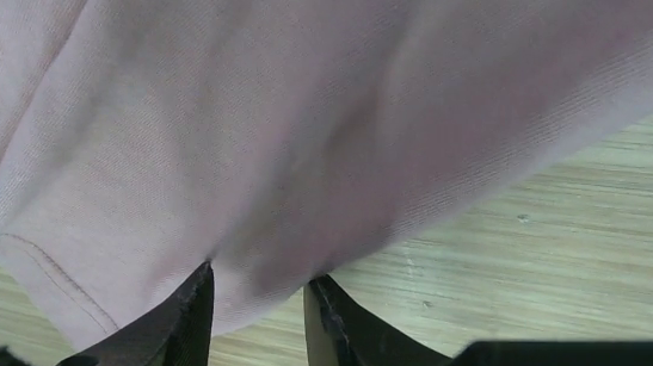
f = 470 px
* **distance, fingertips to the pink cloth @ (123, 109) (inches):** 2.6
